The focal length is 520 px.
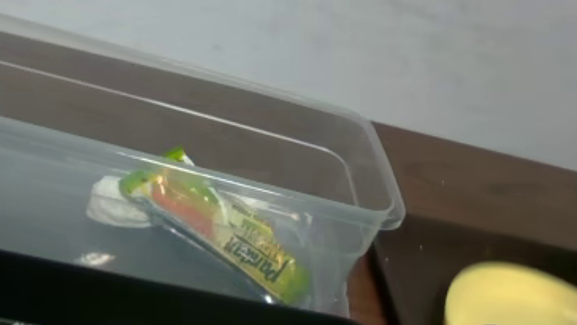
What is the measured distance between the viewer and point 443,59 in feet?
2.037

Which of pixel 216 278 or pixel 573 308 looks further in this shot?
pixel 573 308

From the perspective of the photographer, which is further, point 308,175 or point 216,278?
point 308,175

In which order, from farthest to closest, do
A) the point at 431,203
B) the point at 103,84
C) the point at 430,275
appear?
the point at 431,203, the point at 430,275, the point at 103,84

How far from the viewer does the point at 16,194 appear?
0.255 meters

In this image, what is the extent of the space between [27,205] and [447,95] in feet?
1.696

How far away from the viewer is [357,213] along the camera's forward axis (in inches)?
10.37

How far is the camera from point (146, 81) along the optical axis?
356 millimetres

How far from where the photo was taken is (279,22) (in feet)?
1.893

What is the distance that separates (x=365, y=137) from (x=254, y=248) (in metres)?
0.119

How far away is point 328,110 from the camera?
371 mm

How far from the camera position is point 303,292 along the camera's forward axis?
0.981 feet

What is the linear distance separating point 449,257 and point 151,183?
28.7 cm

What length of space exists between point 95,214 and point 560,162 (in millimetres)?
645

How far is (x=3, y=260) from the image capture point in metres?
0.242

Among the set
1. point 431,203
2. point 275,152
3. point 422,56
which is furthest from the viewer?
point 422,56

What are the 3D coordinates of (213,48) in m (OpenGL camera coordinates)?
(-0.086, 0.129, -0.582)

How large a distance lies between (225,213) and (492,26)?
0.468 meters

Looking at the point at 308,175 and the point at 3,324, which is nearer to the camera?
the point at 3,324

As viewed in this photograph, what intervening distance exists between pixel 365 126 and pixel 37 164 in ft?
0.696

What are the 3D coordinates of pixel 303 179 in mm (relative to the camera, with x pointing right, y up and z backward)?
(10, -13, -397)

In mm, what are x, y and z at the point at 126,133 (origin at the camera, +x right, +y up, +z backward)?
(-120, 21, -372)

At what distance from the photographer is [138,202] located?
0.848ft
